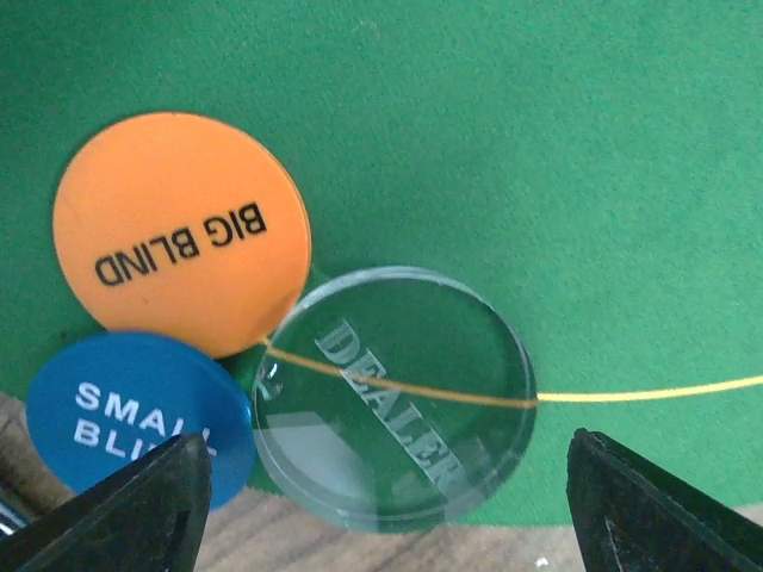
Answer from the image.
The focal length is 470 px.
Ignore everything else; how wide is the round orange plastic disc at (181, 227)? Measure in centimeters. 4.9
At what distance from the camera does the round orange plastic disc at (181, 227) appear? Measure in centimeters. 9.0
